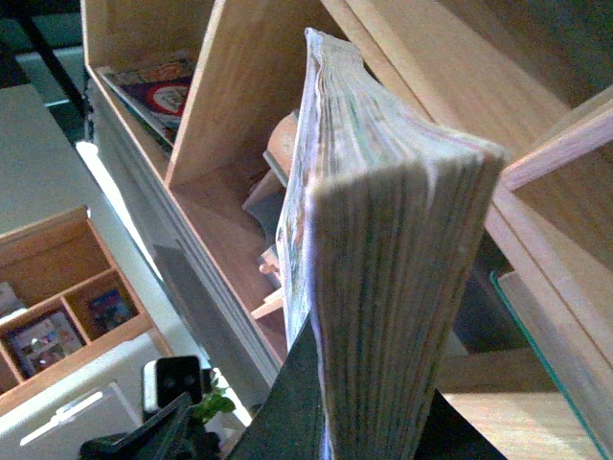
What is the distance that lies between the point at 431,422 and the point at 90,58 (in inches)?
40.19

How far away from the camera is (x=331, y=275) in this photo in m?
0.06

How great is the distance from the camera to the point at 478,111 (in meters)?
0.32

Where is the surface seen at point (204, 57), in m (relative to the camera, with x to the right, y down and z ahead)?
(-0.136, -0.237, 0.509)

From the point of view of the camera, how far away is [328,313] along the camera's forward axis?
2.40 inches

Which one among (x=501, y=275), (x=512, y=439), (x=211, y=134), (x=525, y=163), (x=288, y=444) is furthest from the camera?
(x=211, y=134)

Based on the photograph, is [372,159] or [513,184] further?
[513,184]

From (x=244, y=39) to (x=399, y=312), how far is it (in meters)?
0.54

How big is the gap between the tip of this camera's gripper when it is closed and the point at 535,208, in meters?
0.27

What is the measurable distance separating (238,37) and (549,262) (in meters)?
0.45

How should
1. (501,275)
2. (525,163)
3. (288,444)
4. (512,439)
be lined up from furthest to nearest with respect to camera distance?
1. (512,439)
2. (501,275)
3. (525,163)
4. (288,444)

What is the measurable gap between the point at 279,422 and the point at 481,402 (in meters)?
0.69

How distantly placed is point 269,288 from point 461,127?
59.4cm

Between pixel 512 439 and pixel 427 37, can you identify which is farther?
pixel 512 439

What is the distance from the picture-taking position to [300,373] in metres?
0.07

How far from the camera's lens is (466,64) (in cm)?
34.1

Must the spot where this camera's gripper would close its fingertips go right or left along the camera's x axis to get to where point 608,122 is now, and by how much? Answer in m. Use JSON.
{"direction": "right", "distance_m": 0.177}

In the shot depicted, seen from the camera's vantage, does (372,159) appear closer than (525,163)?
Yes

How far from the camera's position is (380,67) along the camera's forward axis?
1.070ft

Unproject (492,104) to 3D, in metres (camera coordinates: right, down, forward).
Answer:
(0.165, -0.114, 0.334)

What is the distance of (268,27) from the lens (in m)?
0.52

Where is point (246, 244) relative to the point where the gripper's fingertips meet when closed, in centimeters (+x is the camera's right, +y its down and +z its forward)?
(-13.9, 0.1, 74.3)

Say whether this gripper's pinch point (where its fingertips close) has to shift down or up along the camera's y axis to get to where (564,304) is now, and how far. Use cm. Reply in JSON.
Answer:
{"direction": "down", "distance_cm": 3.3}

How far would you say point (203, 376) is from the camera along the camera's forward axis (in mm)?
361

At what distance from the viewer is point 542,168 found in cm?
27.1

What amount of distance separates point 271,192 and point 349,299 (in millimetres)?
782

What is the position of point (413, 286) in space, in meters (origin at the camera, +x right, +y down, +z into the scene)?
(0.017, 0.008, 0.061)
